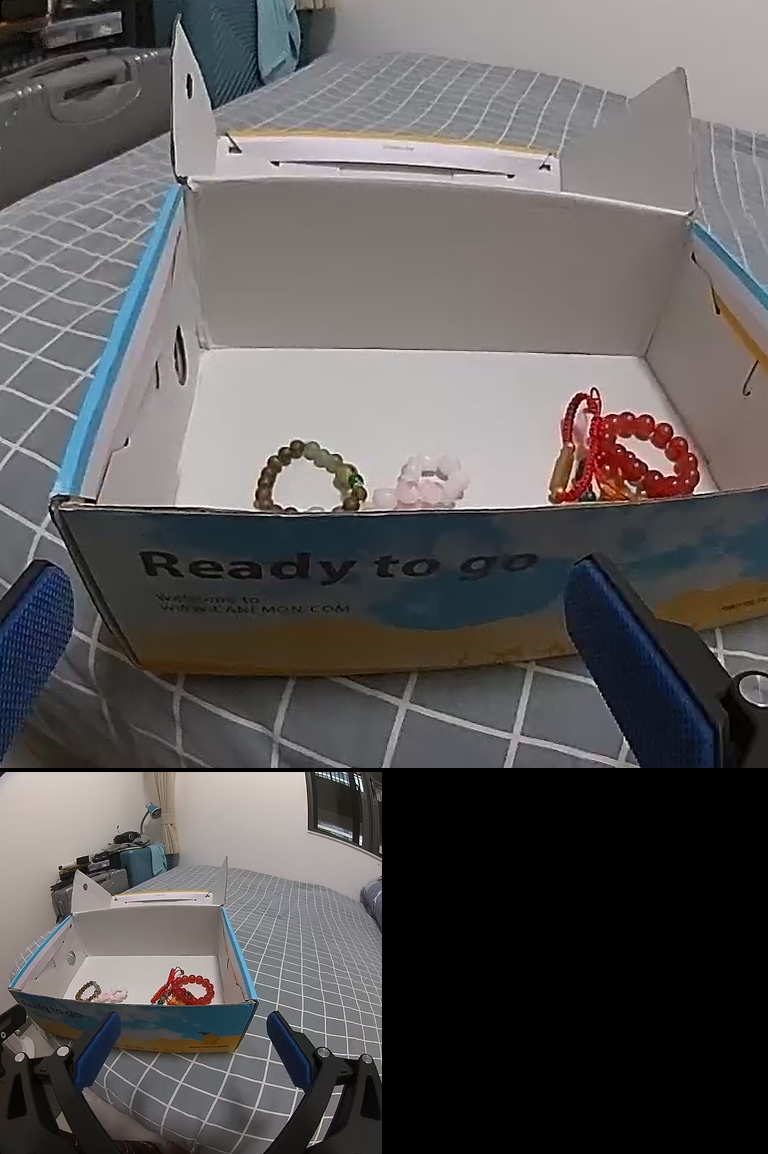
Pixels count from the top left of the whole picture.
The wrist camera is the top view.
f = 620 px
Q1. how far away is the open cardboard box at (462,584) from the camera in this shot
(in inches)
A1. 7.6 inches

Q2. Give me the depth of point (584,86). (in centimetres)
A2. 116.2 centimetres

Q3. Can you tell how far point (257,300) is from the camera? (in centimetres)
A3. 37.6 centimetres

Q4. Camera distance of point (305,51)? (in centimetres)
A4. 134.0 centimetres

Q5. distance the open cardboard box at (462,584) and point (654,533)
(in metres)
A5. 0.068 metres

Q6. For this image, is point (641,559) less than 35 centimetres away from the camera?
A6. Yes

